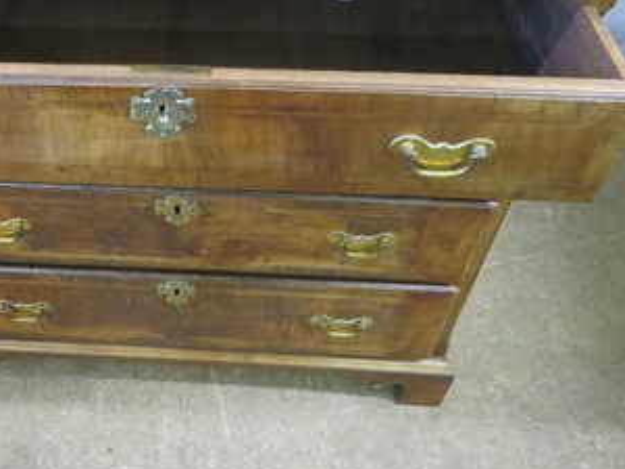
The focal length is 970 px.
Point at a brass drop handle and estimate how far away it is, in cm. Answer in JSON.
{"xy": [442, 155], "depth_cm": 86.5}
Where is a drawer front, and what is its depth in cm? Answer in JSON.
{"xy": [196, 103], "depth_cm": 83.5}
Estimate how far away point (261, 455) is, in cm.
121.4
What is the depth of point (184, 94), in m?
0.828
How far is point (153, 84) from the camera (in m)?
0.823
